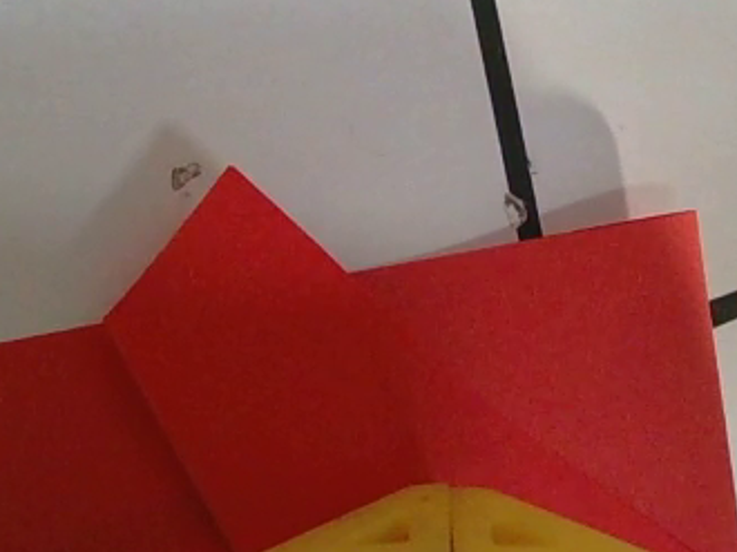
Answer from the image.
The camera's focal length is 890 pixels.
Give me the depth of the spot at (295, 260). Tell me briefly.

Approximately 8.8 cm.

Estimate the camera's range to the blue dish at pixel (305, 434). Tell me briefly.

No blue dish in view, so I can't say.

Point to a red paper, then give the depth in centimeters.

(499, 345), 10.1 cm

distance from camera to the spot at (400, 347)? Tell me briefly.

Looks like 9.4 cm.

